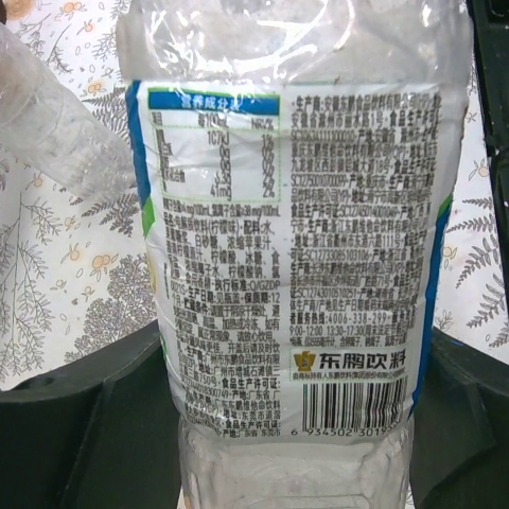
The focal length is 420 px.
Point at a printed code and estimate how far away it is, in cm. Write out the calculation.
Location: (355, 407)
Endpoints: (303, 409), (403, 401)
Size in the image = √((403 - 303)² + (409 - 401)²) = 100 px
True size ≈ 2.0 cm
Depth = focal length · true size / size in the image = 420 · 2.0 / 100 = 8.4 cm
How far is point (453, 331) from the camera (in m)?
0.296
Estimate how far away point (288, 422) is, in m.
0.083
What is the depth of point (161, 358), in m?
0.096
